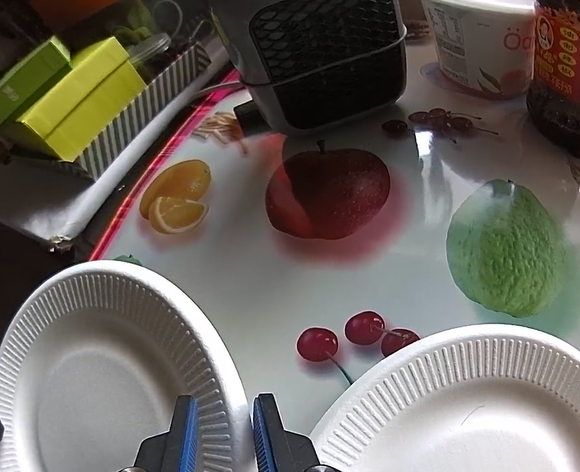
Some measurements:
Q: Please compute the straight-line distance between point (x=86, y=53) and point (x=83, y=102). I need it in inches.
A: 2.6 in.
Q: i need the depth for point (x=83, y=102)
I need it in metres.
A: 0.346 m.
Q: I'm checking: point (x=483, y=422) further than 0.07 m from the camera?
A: Yes.
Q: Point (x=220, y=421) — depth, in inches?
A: 4.5 in.
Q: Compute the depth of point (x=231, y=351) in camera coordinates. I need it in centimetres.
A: 18.5 cm.
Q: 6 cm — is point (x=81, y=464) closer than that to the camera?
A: No.
